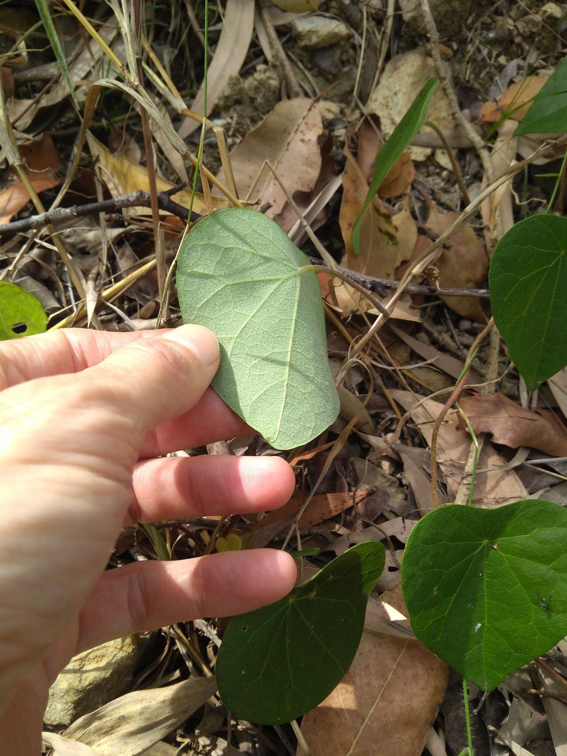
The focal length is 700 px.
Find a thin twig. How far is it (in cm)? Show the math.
Location: (449, 405)
Opposite edges: (434, 508), (490, 319)
Size in pixels = sqrt((490 - 434)**2 + (508 - 319)**2) = 197 px
Real size ~ 9.0 cm
Distance from the camera = focal length * real size / size in pixels = 700 * 9.0 / 197 = 32.0 cm
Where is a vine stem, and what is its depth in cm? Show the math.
Location: (442, 240)
Opposite edges: (352, 355), (544, 142)
Size in pixels = sqrt((544 - 352)**2 + (355 - 142)**2) = 287 px
Real size ~ 13.3 cm
Distance from the camera = focal length * real size / size in pixels = 700 * 13.3 / 287 = 32.4 cm
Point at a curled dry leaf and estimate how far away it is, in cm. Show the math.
Location: (373, 236)
Opposite edges: (346, 148), (370, 308)
Size in pixels = sqrt((370 - 346)**2 + (308 - 148)**2) = 162 px
Real size ~ 8.6 cm
Distance from the camera = focal length * real size / size in pixels = 700 * 8.6 / 162 = 37.2 cm
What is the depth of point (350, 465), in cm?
35.1
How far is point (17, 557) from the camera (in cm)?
22.1
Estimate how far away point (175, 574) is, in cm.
29.5
